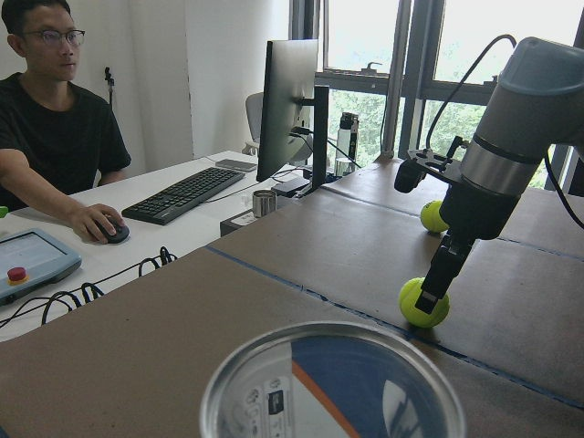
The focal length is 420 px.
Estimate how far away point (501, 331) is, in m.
0.585
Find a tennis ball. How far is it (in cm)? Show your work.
Location: (431, 218)
Endpoints: (428, 203), (437, 232)
Apparent span = √((437 - 428)² + (232 - 203)²) = 30 px
Actual span ≈ 6.1 cm
Depth = focal length · actual span / apparent span = 420 · 6.1 / 30 = 85.4 cm
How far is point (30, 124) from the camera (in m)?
1.191
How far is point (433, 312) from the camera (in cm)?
55.7
